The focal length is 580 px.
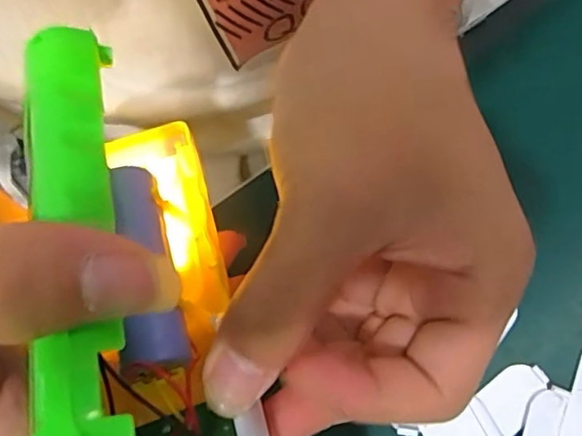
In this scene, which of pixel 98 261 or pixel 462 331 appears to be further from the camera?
pixel 462 331

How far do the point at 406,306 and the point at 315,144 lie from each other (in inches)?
2.26

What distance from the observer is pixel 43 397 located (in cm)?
11.2

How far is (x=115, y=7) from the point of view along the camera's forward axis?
23.7 cm

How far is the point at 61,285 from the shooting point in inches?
4.33

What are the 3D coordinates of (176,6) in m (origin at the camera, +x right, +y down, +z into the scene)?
(-0.041, -0.079, 0.239)

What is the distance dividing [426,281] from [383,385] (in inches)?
1.20

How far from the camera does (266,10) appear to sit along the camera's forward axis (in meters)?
0.25

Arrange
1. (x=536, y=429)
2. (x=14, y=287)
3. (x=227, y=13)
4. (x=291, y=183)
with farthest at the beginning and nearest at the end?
(x=227, y=13), (x=536, y=429), (x=291, y=183), (x=14, y=287)

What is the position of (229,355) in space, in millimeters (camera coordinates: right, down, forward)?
(-14, 33, 138)

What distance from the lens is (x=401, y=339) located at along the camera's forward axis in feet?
0.53

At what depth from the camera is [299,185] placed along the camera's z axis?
0.13 meters

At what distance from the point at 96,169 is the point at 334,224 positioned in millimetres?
58

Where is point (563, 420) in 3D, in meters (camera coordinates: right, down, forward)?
(0.101, 0.075, 0.195)

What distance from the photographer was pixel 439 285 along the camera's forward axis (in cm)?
14.5

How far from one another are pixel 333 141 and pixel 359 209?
0.02m

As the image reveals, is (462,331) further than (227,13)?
No

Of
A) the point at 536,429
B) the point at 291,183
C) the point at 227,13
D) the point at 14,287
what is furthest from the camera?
the point at 227,13

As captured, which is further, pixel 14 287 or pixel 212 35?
pixel 212 35

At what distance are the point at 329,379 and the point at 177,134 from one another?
0.342 ft

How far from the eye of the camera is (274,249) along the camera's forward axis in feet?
0.44

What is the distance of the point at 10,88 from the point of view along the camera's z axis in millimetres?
229

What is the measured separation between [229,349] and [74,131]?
6.5 centimetres
